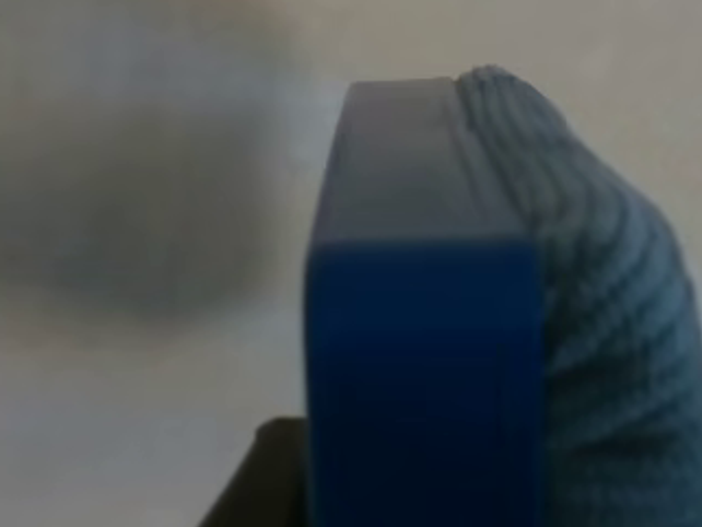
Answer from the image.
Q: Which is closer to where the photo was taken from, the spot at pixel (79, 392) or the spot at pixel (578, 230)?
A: The spot at pixel (578, 230)
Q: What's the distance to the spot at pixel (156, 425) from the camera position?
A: 20.2 cm
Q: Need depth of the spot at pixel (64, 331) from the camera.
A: 19.4 cm
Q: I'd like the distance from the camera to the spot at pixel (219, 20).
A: 19.9 cm
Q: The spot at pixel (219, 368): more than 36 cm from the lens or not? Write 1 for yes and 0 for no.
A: 0
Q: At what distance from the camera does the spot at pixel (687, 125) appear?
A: 23.8 cm
